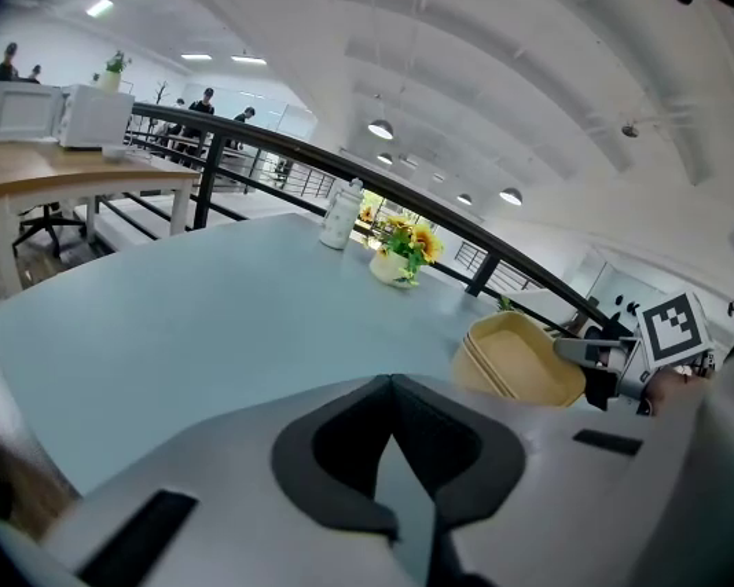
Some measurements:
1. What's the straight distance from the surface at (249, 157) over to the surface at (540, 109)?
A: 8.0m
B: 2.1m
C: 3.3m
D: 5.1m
D: 5.1m
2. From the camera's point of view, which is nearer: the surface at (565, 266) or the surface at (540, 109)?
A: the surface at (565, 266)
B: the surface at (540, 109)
B: the surface at (540, 109)
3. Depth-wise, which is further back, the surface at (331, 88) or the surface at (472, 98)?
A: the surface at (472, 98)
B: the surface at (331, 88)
B: the surface at (331, 88)
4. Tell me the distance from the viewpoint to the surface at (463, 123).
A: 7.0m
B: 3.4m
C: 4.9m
B: 3.4m
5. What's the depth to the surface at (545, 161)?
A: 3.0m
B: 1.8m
A: 3.0m
